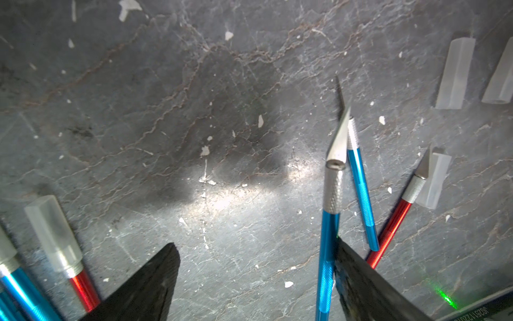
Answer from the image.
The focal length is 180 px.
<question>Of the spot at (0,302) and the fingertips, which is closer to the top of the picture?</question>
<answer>The fingertips</answer>
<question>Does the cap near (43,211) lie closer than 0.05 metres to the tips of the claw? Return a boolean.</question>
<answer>False</answer>
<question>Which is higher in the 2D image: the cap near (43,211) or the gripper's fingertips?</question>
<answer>The cap near (43,211)</answer>
